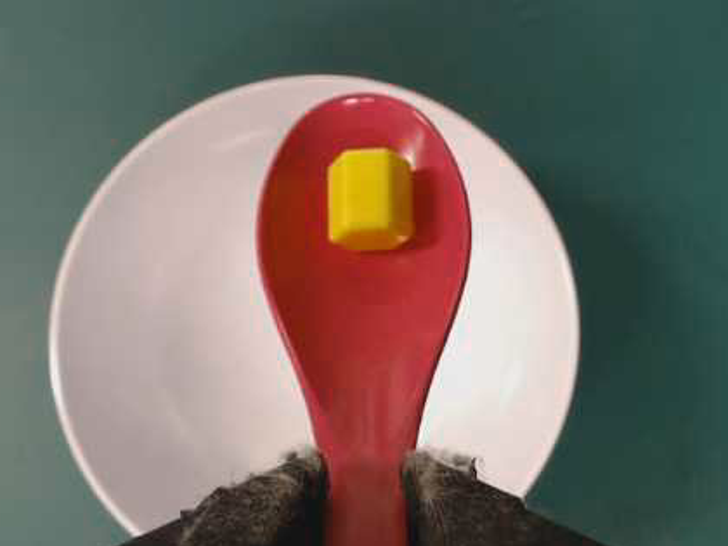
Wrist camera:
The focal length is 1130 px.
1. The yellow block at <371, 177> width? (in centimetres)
1.2 cm
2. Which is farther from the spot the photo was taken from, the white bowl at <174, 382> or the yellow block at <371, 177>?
The white bowl
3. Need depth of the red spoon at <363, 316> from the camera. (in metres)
0.158 m
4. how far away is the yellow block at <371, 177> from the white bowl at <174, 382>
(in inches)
8.2 in
